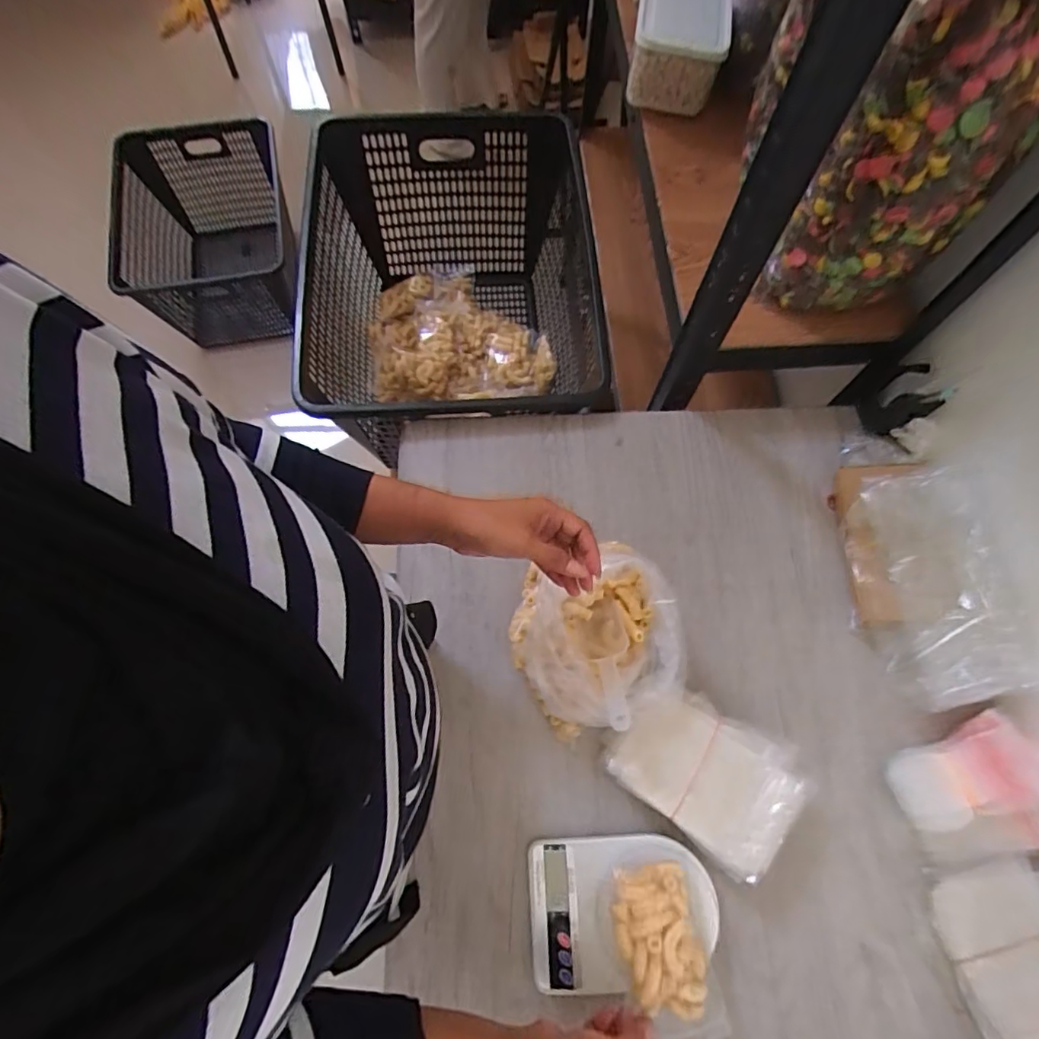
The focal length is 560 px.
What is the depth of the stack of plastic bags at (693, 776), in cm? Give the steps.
Edge pixels: (635, 713), (786, 838)
Physical span ≈ 20.8 cm
Span in pixels = √((786 - 635)² + (838 - 713)²) = 196 px
Distance from the camera = focal length × physical span / span in pixels = 560 × 20.8 / 196 = 59.4 cm
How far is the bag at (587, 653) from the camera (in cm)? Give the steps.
Edge pixels: (603, 543), (603, 729)
Physical span ≈ 20.3 cm
Span in pixels = 729 - 543 = 186 px
Distance from the camera = focal length × physical span / span in pixels = 560 × 20.3 / 186 = 61.1 cm
